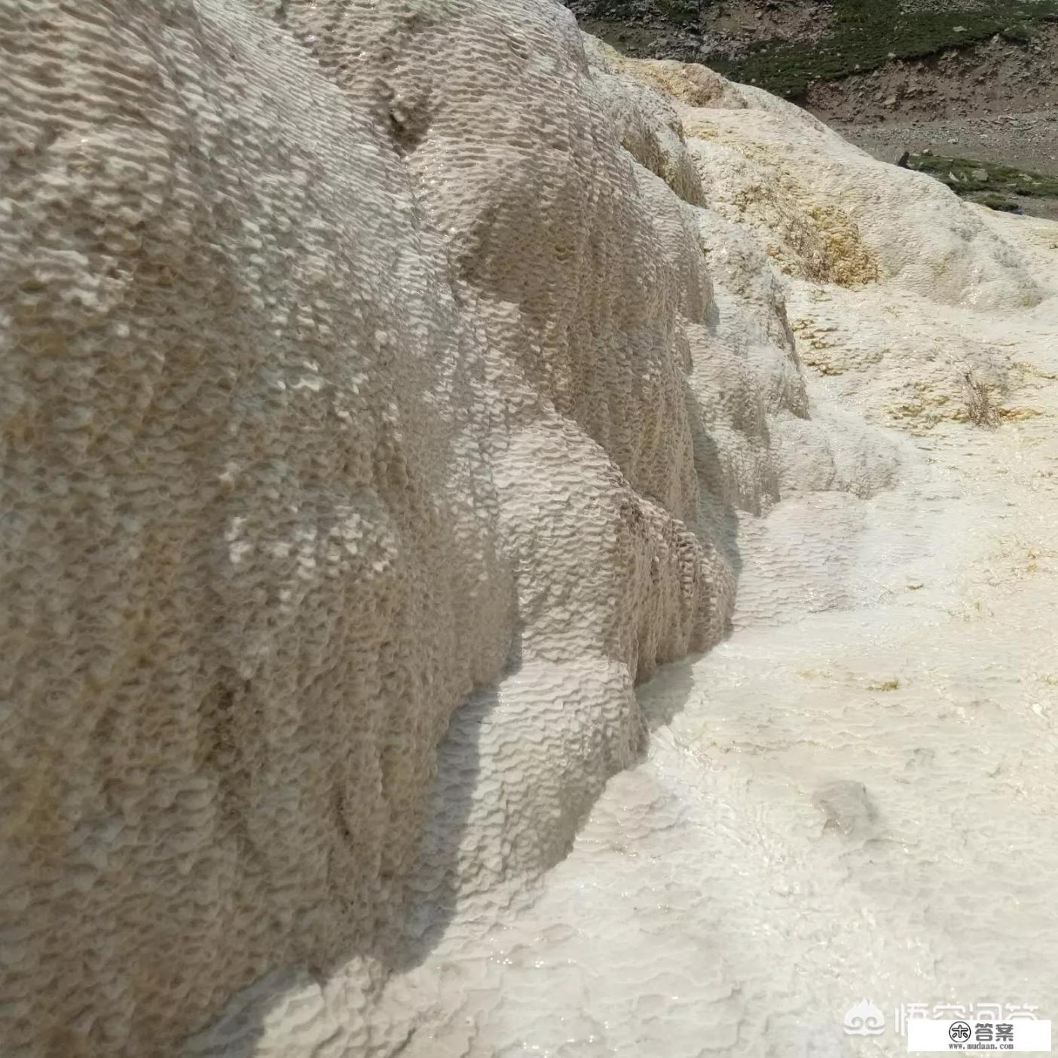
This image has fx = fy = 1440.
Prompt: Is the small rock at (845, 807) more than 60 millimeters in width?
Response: Yep

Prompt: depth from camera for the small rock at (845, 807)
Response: The small rock at (845, 807) has a depth from the camera of 258.6 centimeters.

